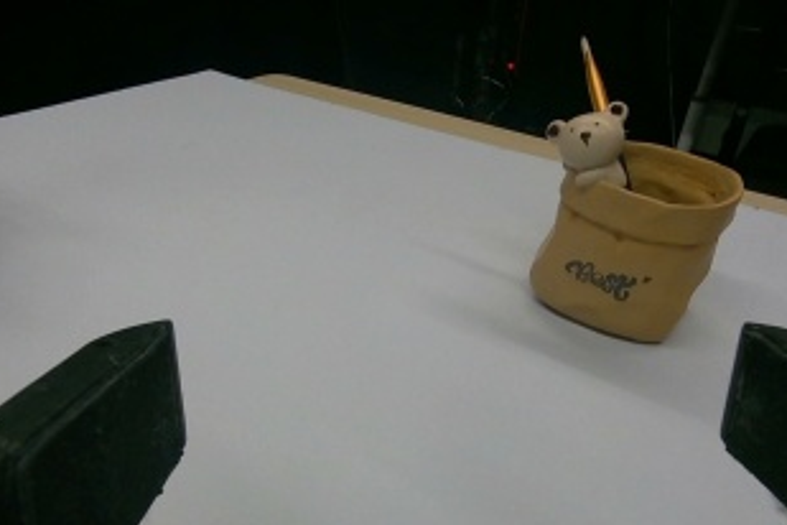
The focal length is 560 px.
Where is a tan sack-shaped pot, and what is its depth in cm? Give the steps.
Pixel: (635, 240)
Opposite edges: (564, 174), (719, 234)
Size in the image = √((719 − 564)² + (234 − 174)²) = 166 px
Physical size ≈ 7.1 cm
Distance from the camera = focal length × physical size / size in the image = 560 × 7.1 / 166 = 24.0 cm
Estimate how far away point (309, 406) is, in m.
0.24
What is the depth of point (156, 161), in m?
0.45
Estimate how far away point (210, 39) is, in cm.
153.6
